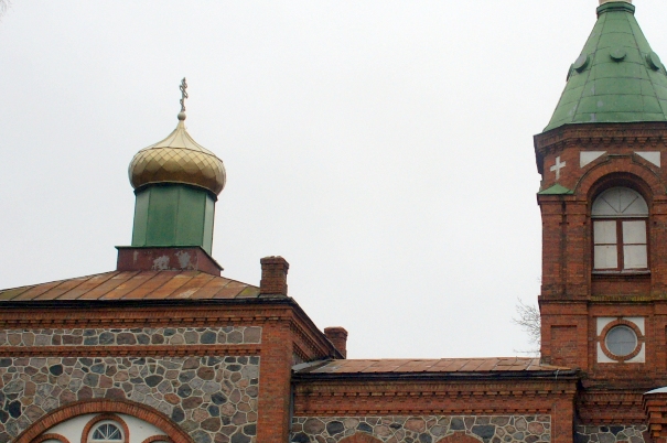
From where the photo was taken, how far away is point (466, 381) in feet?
67.6

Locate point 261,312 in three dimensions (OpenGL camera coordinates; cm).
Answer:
(-115, -147, -2079)

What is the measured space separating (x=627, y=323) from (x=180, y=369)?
7.66 m

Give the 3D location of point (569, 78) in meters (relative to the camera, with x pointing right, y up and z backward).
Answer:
(4.54, 2.75, -24.40)

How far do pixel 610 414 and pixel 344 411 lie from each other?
14.3ft

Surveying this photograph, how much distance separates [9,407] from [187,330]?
3185 mm

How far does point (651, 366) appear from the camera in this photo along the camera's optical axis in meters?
21.4

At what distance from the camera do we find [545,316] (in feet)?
71.8

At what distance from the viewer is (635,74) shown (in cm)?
2356

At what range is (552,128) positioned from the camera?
75.9 feet

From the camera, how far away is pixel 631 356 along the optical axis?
2166 centimetres

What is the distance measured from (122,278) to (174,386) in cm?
318

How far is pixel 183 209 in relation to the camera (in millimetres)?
24930

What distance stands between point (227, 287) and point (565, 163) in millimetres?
6408

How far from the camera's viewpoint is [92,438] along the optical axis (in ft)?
69.0

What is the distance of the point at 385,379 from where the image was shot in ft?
68.5

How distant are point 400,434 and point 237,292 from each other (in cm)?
362

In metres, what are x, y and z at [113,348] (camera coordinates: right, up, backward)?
(-3.61, -2.09, -21.29)
